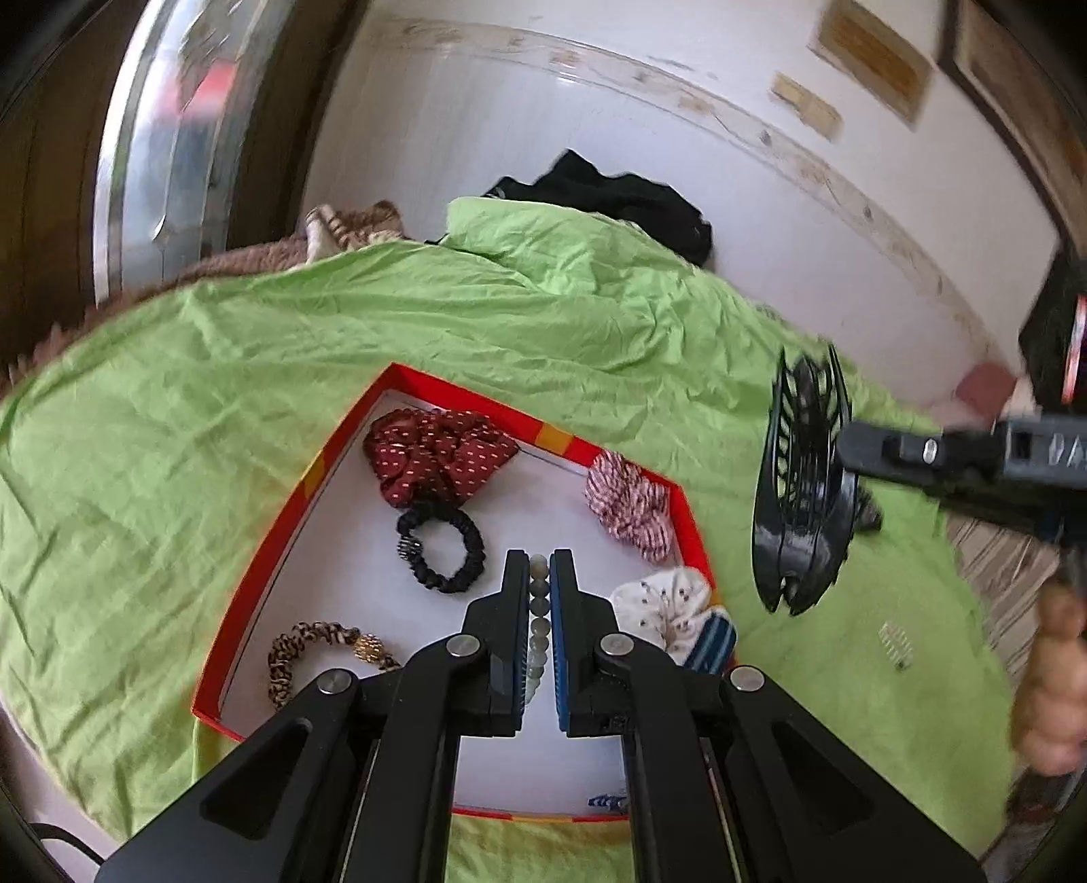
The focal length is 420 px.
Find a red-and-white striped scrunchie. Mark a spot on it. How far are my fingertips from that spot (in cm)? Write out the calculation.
Where the fingertips would meet: at (539, 563), depth ≈ 13.1 cm
Red-and-white striped scrunchie: at (628, 504), depth ≈ 29.3 cm
Ahead = object depth − fingertip depth = 29.3 − 13.1 = 16.2 cm
Right of the fingertips ≈ 6.3 cm
Down from the fingertips ≈ 0.1 cm
Total distance = √(ahead² + right² + down²) = √(16.2² + 6.3² + 0.1²) = 17.4 cm
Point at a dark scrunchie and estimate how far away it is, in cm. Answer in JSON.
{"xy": [424, 510], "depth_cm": 22.9}
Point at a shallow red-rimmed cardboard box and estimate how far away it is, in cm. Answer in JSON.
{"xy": [401, 384], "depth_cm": 30.2}
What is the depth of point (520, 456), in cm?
32.3
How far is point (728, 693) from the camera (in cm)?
6.2
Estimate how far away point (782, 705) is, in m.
0.056
